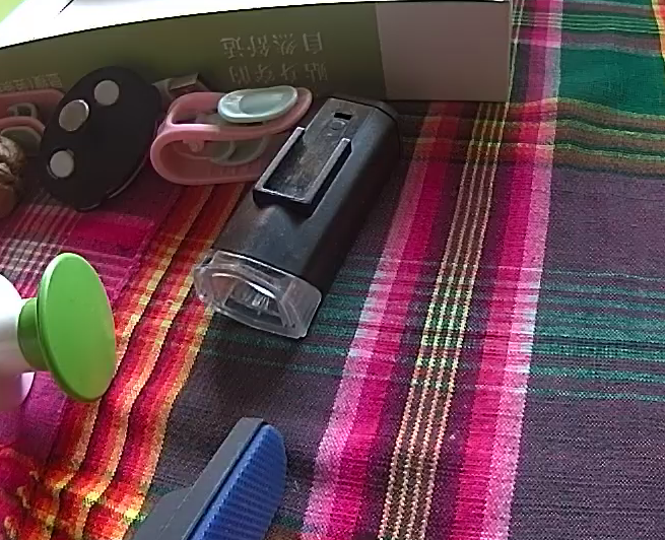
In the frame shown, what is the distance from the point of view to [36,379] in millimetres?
150

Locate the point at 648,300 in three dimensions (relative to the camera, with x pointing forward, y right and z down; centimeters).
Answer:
(12.7, 7.0, 0.7)

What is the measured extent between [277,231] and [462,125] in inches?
2.84

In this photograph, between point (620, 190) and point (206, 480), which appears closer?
point (206, 480)

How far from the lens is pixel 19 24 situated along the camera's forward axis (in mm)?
272

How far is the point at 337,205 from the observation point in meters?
0.14

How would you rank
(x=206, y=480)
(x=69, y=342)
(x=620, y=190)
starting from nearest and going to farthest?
(x=206, y=480) < (x=69, y=342) < (x=620, y=190)

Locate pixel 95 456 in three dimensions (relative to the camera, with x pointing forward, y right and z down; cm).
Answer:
(13.3, -5.7, 4.2)

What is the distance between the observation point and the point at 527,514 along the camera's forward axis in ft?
0.34

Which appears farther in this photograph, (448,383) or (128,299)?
(128,299)

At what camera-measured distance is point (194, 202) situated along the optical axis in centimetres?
17.9

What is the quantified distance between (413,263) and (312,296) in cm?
2.7

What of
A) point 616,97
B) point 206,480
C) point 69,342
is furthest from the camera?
point 616,97

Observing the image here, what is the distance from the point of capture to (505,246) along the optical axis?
146 millimetres

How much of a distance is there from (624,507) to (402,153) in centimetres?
11.2

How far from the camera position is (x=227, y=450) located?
0.10 metres

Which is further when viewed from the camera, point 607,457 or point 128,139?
point 128,139

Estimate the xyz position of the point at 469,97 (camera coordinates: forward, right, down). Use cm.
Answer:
(18.1, 4.0, -5.2)

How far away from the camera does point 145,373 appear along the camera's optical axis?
14.4 cm

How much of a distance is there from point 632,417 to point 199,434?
0.09 m

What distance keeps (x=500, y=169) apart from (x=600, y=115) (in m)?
0.04

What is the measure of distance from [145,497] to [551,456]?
85 mm

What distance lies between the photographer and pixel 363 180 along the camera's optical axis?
150mm
